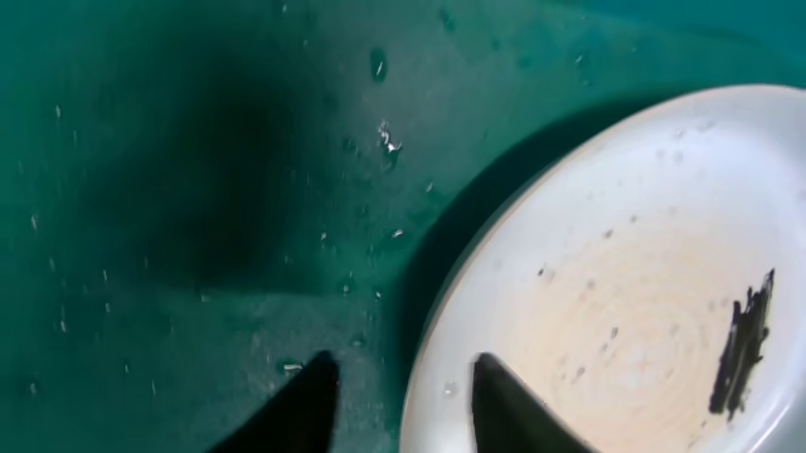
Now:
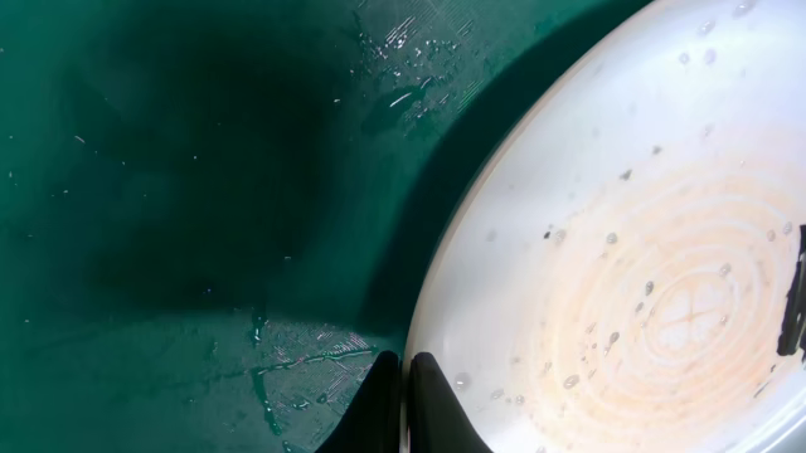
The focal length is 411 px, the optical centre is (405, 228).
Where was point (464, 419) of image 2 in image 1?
on the gripper
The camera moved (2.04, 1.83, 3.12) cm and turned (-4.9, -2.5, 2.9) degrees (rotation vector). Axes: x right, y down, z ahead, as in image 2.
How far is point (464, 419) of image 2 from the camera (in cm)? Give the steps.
In image 1: it moves with the camera, so can't triangulate
Estimated depth ≈ 6.4 cm
